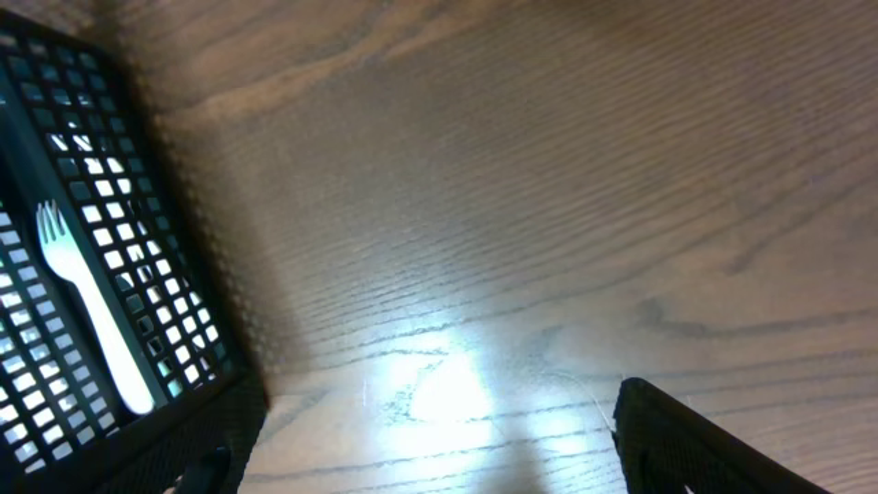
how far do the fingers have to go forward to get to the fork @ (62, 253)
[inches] about 7.2in
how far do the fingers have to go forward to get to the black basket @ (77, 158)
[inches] about 5.6in
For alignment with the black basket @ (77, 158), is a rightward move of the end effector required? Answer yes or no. no
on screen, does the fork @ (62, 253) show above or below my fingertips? above
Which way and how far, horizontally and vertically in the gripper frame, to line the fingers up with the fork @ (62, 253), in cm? left by 24.2cm; down by 5.2cm
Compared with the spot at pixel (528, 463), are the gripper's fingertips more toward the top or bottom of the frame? top
